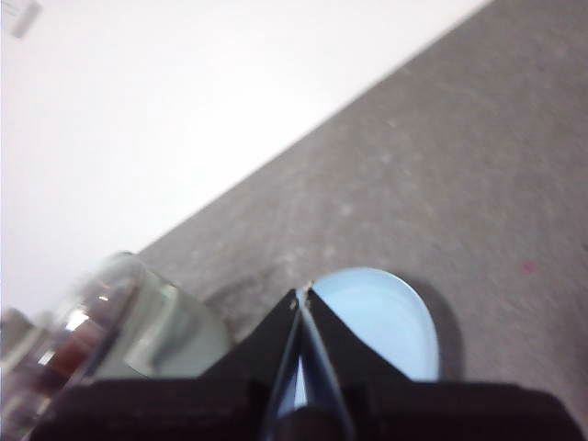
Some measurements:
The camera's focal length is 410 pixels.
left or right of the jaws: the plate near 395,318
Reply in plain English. The plate near 395,318 lies to the gripper's right.
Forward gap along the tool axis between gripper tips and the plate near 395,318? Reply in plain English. Depth-wise, along the approach, the plate near 395,318 lies in front of the fingers by 163 mm.
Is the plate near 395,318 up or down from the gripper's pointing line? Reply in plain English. In the tool frame, pointing straight at the plate near 395,318 requires the gripper to move down.
